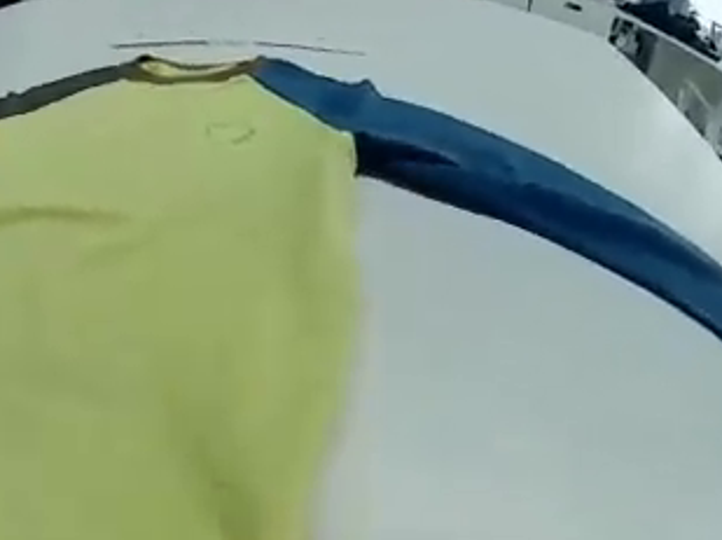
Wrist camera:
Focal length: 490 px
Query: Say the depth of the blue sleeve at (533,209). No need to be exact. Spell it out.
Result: Two hundred eighty-five millimetres
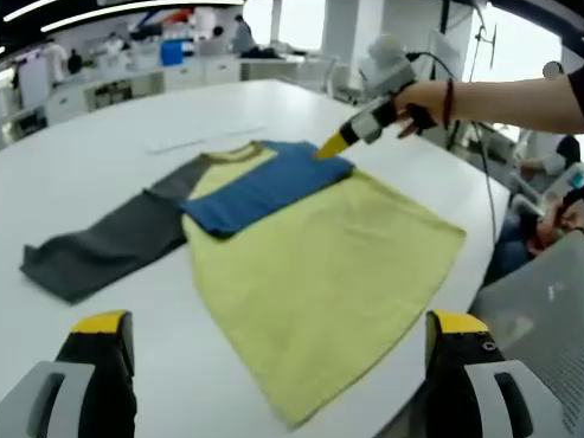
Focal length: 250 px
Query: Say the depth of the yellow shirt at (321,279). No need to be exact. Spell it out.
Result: Two hundred sixty-four millimetres
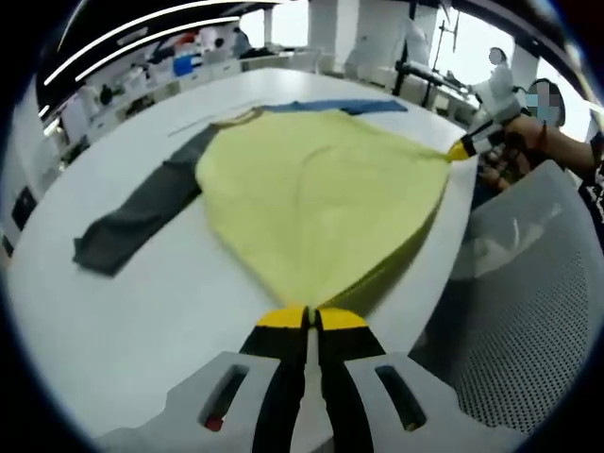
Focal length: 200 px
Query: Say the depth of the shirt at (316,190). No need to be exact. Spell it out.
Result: Two hundred thirty-five millimetres
